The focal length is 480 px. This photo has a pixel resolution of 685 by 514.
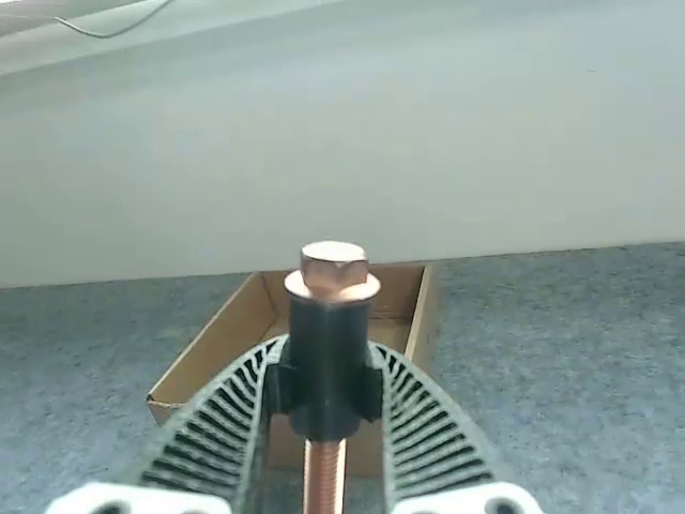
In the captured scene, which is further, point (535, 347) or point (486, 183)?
point (486, 183)

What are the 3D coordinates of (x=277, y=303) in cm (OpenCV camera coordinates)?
(-6.7, 4.0, 41.9)

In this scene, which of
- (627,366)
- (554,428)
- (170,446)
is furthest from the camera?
(627,366)

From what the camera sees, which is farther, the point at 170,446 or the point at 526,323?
the point at 526,323

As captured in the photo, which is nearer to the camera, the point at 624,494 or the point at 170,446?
the point at 170,446

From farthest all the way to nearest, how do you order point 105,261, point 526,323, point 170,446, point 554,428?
point 105,261 → point 526,323 → point 554,428 → point 170,446

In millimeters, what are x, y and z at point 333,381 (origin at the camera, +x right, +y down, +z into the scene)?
(-5, 29, 111)

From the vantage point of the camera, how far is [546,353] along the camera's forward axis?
32.6 cm

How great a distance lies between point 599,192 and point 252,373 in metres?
0.39

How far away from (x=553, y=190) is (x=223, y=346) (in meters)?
0.30

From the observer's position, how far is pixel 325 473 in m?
0.12

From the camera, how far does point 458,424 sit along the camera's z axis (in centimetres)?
9.1

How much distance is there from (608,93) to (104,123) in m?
0.47

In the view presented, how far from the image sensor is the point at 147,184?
0.52m

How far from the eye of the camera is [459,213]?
0.45 meters

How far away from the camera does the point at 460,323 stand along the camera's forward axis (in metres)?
0.38

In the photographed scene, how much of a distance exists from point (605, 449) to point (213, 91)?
0.42 m

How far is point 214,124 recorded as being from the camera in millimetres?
467

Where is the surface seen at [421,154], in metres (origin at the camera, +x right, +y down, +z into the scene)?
(0.060, -0.092, 0.434)

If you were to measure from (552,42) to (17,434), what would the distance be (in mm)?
498

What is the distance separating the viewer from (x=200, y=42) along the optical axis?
0.43 metres

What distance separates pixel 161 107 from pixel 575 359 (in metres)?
0.42

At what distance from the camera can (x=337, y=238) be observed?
1.620ft
